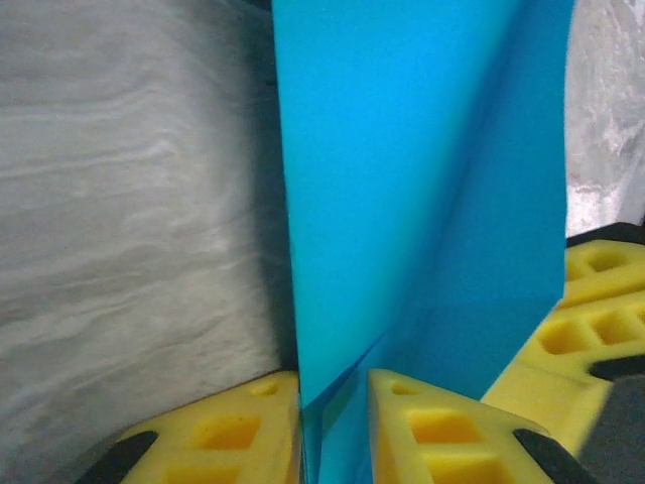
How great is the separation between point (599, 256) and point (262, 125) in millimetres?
112

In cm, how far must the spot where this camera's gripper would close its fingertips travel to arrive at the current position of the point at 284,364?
1.3

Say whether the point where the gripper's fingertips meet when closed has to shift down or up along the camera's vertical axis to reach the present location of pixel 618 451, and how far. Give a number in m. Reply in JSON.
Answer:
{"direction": "down", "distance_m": 0.018}

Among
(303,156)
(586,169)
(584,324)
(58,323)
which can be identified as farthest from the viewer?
(586,169)

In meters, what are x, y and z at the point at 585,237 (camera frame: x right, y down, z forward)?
(0.086, -0.002, 0.130)

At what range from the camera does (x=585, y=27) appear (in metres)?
0.165

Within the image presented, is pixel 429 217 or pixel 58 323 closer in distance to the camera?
pixel 58 323

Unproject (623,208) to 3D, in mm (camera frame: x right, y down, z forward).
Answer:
(253, -29, 334)

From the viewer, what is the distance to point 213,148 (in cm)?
6.6

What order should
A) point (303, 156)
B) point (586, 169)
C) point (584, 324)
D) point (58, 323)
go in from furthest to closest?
point (586, 169) > point (584, 324) > point (303, 156) > point (58, 323)

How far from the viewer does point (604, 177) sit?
25.8 centimetres

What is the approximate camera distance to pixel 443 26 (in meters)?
0.092

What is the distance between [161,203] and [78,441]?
4.1 cm

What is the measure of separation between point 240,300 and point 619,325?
9.5 centimetres

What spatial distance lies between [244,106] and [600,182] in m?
0.268

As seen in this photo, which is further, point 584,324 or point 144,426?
point 584,324

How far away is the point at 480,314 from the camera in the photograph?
0.109 m

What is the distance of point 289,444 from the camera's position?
2.59 inches

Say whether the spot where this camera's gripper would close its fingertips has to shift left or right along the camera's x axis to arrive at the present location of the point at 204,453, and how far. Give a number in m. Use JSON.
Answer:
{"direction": "left", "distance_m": 0.020}

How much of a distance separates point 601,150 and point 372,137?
0.218m

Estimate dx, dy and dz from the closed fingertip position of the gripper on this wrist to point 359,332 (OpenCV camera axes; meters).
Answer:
(0.007, -0.013, 0.005)

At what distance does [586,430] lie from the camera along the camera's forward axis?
0.097 m

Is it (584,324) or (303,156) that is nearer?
(303,156)

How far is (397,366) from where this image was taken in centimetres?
11.0

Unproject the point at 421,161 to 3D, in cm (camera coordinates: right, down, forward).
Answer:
(2.3, -2.0, 9.8)

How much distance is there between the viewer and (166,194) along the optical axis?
6.2 centimetres

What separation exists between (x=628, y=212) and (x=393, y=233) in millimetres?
366
